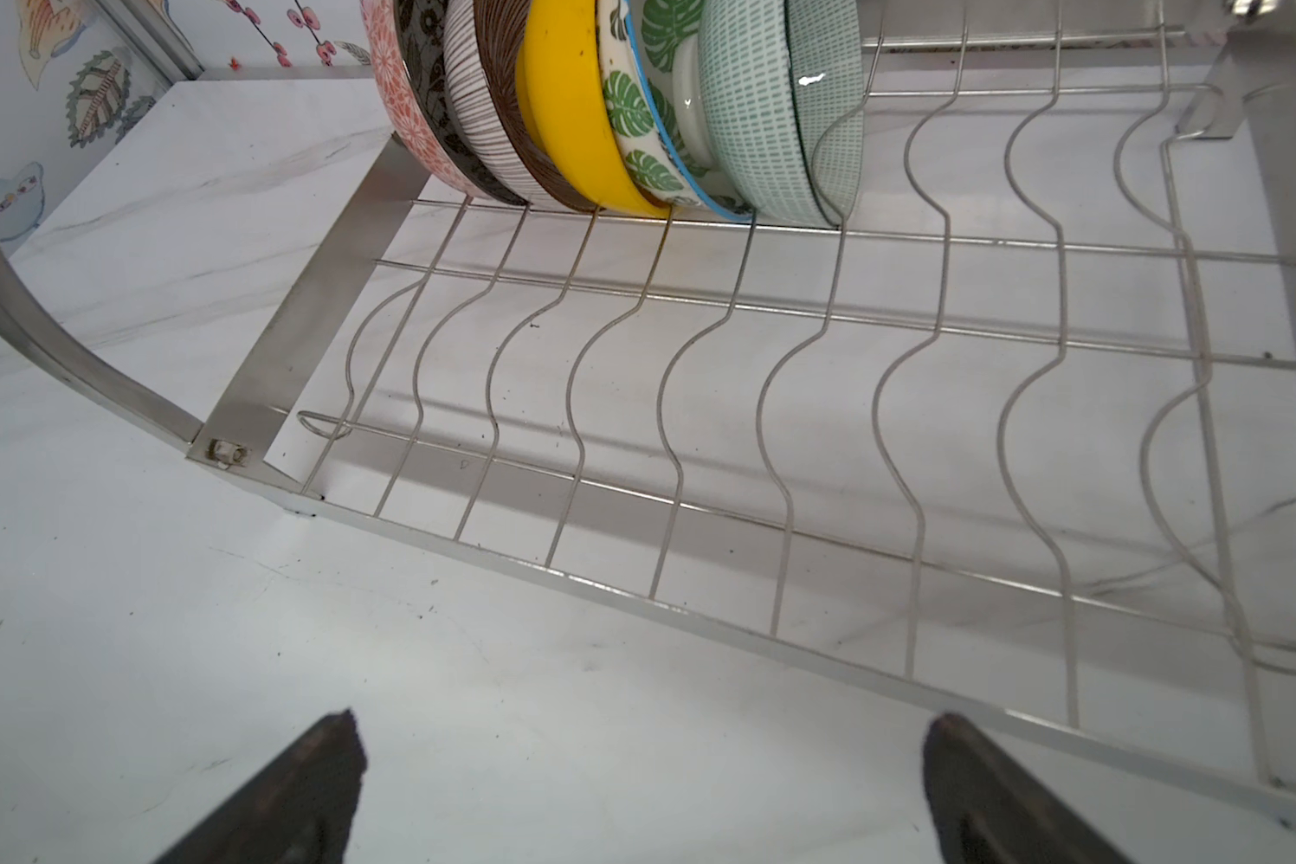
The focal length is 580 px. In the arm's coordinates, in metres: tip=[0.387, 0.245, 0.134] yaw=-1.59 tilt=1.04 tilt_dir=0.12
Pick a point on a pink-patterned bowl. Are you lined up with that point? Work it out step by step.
Pink-patterned bowl: at (389, 88)
Spot straight below the gripper: (717, 787)
Offset right in the image ≈ -0.110 m
Offset up in the image ≈ 0.231 m
Image right, in the arm's axes = (cos(yaw), sin(yaw)) = (cos(-1.59), sin(-1.59)) = (-0.019, -1.000)
Image up, in the arm's axes = (-sin(yaw), cos(yaw)) = (1.000, -0.019)
Move = offset right * image right + offset up * image up = -0.110 * (-0.019, -1.000) + 0.231 * (1.000, -0.019) = (0.233, 0.106) m
New position = tip + move = (0.387, 0.245) + (0.233, 0.106) = (0.620, 0.351) m
Distance to move = sqrt(0.233^2 + 0.106^2) = 0.256 m
Lined up (within 0.02 m)? 0.256 >= 0.02, so no
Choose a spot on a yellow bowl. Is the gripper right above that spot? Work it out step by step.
Yellow bowl: at (571, 80)
Spot straight below the gripper: (717, 787)
Offset right in the image ≈ -0.028 m
Offset up in the image ≈ 0.206 m
Image right, in the arm's axes = (cos(yaw), sin(yaw)) = (cos(-1.59), sin(-1.59)) = (-0.019, -1.000)
Image up, in the arm's axes = (-sin(yaw), cos(yaw)) = (1.000, -0.019)
Move = offset right * image right + offset up * image up = -0.028 * (-0.019, -1.000) + 0.206 * (1.000, -0.019) = (0.207, 0.024) m
New position = tip + move = (0.387, 0.245) + (0.207, 0.024) = (0.594, 0.269) m
Distance to move = sqrt(0.207^2 + 0.024^2) = 0.208 m
Lined up (within 0.02 m)? 0.208 >= 0.02, so no
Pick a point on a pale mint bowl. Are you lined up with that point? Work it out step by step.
Pale mint bowl: at (759, 97)
Spot straight below the gripper: (717, 787)
Offset right in the image ≈ 0.037 m
Offset up in the image ≈ 0.178 m
Image right, in the arm's axes = (cos(yaw), sin(yaw)) = (cos(-1.59), sin(-1.59)) = (-0.019, -1.000)
Image up, in the arm's axes = (-sin(yaw), cos(yaw)) = (1.000, -0.019)
Move = offset right * image right + offset up * image up = 0.037 * (-0.019, -1.000) + 0.178 * (1.000, -0.019) = (0.177, -0.040) m
New position = tip + move = (0.387, 0.245) + (0.177, -0.040) = (0.564, 0.205) m
Distance to move = sqrt(0.177^2 + (-0.040)^2) = 0.181 m
Lined up (within 0.02 m)? 0.181 >= 0.02, so no
